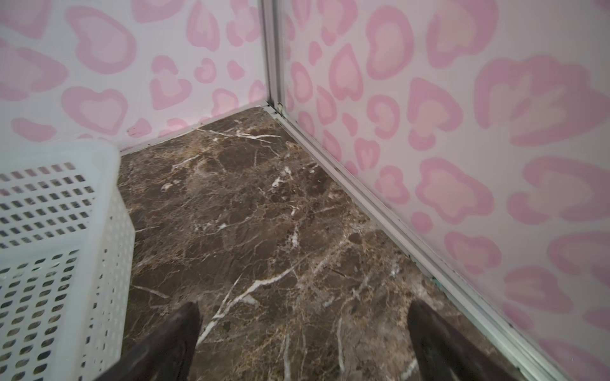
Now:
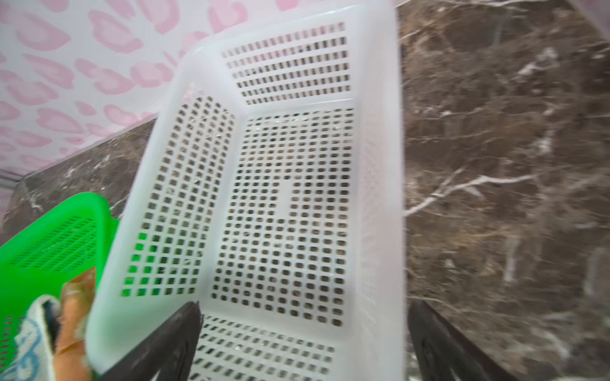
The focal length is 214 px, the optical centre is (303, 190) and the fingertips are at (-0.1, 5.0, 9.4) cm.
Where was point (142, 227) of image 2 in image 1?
out of view
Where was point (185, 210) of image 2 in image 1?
out of view
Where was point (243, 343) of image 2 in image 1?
out of view
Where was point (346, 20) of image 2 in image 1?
[72, 161]
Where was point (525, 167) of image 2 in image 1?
[285, 263]
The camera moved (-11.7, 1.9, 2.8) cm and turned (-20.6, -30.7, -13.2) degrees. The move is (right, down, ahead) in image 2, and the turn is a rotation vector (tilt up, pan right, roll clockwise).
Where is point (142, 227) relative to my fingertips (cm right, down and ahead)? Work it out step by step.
In image 1: out of view, so can't triangulate
Depth by eye: about 22.5 cm
Right of the camera: about -17.0 cm
Down from the camera: about 3.6 cm
Offset = (right, down, depth) - fingertips = (-17.0, 3.6, 22.5) - (-0.1, 5.0, 9.4) = (-16.9, -1.4, 13.1) cm
Is that point where the fingertips would close? no
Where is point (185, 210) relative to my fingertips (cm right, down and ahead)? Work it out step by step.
In image 1: out of view, so can't triangulate
Depth by eye: about 26.6 cm
Right of the camera: about -14.7 cm
Down from the camera: about 2.3 cm
Offset = (right, down, depth) - fingertips = (-14.7, 2.3, 26.6) - (-0.1, 5.0, 9.4) = (-14.6, -2.7, 17.2) cm
Is that point where the fingertips would close? no
